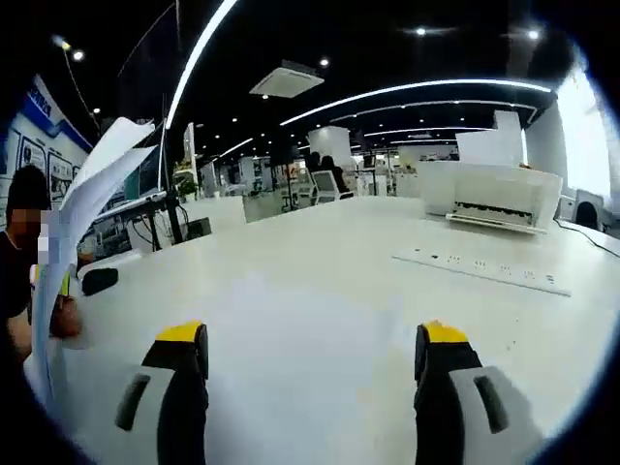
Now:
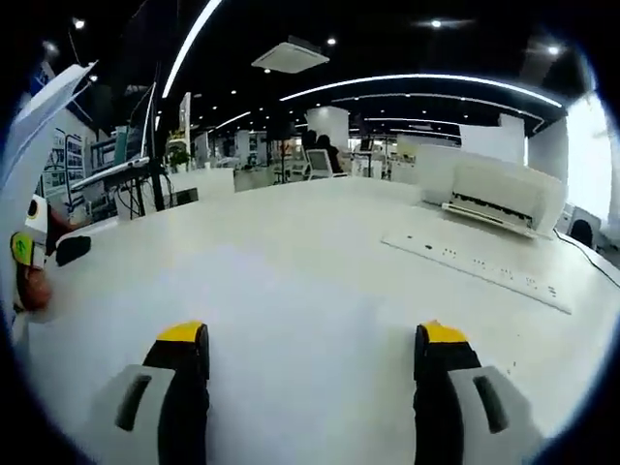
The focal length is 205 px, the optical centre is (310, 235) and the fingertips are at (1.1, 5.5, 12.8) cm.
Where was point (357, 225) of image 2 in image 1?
[369, 245]
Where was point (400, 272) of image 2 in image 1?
[410, 282]
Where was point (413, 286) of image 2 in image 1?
[422, 292]
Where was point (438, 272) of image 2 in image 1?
[445, 279]
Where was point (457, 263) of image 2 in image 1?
[462, 268]
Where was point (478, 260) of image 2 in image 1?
[479, 261]
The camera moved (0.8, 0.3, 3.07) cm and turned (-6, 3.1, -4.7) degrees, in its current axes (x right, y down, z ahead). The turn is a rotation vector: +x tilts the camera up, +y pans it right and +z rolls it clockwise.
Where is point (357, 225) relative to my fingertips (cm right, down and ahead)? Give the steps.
Same point in image 1: (369, 245)
Lens distortion: small
Without the rotation = (369, 245) rotated by (6, -3.1, 4.7) degrees = (357, 228)
Parallax in y = 228 − 225 = 3 px, too small to triangulate
Estimated depth ≈ 30.4 cm
Right of the camera ≈ 7.1 cm
Down from the camera ≈ -1.6 cm
Offset = (right, down, depth) − fingertips = (7.1, -1.6, 30.4) − (1.1, 5.5, 12.8) = (6.0, -7.1, 17.6) cm
Would the fingertips close on that exact spot? no
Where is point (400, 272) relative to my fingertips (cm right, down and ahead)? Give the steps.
Same point in image 1: (410, 282)
Lens distortion: small
Without the rotation = (410, 282) rotated by (6, -3.1, 4.7) degrees = (392, 266)
Parallax in x = 392 − 400 = -8 px, too small to triangulate
Estimated depth ≈ 18.1 cm
Right of the camera ≈ 8.6 cm
Down from the camera ≈ 3.6 cm
Offset = (right, down, depth) − fingertips = (8.6, 3.6, 18.1) − (1.1, 5.5, 12.8) = (7.5, -1.9, 5.3) cm
Would the fingertips close on that exact spot? no
